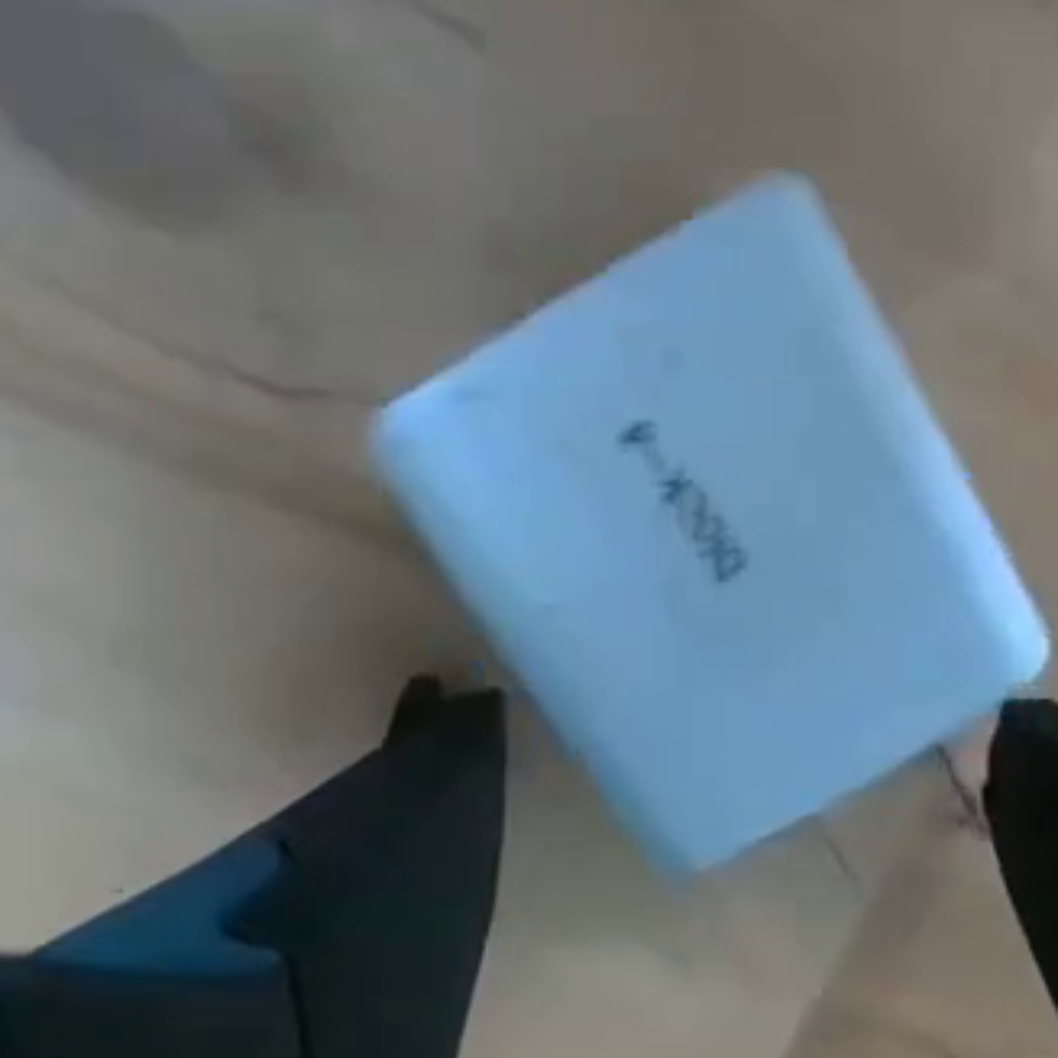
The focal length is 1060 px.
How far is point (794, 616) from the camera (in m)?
0.081
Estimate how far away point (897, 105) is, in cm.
9.7
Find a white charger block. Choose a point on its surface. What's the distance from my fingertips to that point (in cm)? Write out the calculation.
Where the fingertips would meet: pixel (761, 729), depth: about 10.9 cm
White charger block: pixel (674, 473), depth: about 7.8 cm
Ahead = object depth - fingertip depth = 7.8 - 10.9 = -3.1 cm
Right of the fingertips: about -0.9 cm
Down from the fingertips: about -2.4 cm
Total distance = sqrt(ahead^2 + right^2 + down^2) = sqrt((-3.1)^2 + (-0.9)^2 + (-2.4)^2) = 4.0 cm
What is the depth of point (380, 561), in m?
0.104
